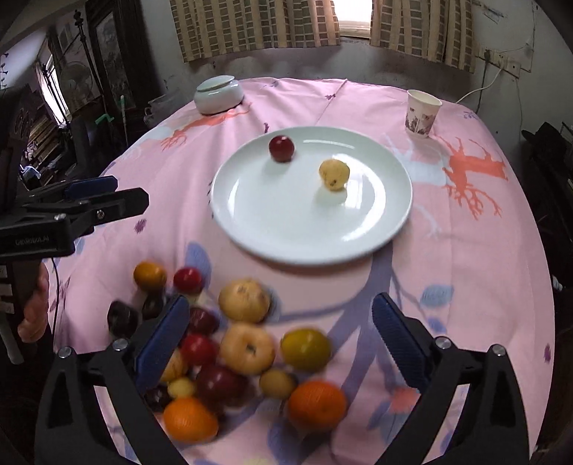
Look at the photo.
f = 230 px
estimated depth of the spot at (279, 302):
216 mm
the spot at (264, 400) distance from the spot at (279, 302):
97 mm
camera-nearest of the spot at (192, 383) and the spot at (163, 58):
the spot at (192, 383)
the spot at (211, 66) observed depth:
1079 mm
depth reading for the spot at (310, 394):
135 mm
